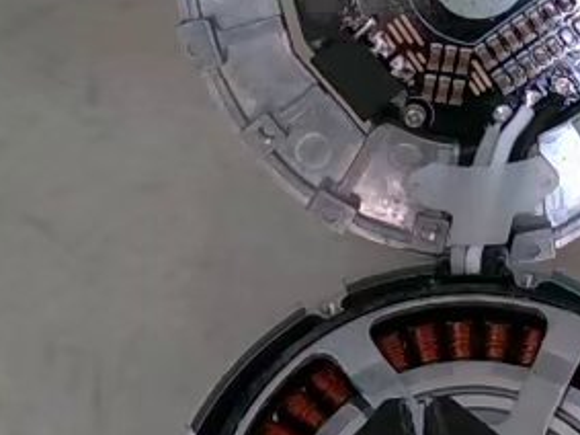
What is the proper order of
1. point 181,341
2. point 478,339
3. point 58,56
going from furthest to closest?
point 58,56, point 181,341, point 478,339

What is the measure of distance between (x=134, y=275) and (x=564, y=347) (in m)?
0.099

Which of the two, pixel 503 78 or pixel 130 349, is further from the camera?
pixel 130 349

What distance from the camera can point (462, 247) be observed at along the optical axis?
129 mm

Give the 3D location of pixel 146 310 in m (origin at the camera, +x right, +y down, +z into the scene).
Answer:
(-0.031, 0.020, 0.175)

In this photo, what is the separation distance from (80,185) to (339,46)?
3.48 inches

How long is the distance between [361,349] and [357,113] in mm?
40

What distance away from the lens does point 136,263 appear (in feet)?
0.599

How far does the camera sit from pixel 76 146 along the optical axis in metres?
0.205

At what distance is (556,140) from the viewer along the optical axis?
0.130 meters

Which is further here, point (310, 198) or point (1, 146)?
point (1, 146)

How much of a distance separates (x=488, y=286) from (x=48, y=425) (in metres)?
0.092

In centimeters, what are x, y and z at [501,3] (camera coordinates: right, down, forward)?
(3.3, -3.3, 12.7)

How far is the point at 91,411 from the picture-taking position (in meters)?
0.161

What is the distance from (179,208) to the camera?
0.190 m

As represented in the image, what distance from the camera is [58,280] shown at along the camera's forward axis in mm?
182

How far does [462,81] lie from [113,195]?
3.71 inches

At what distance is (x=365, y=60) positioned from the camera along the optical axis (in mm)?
133

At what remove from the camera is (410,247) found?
0.440 ft

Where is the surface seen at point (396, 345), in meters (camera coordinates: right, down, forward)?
(0.016, 0.019, 0.120)

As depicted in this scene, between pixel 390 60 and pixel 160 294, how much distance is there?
75 mm

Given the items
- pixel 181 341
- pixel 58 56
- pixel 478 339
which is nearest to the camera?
pixel 478 339

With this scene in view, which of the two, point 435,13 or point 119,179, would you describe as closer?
point 435,13
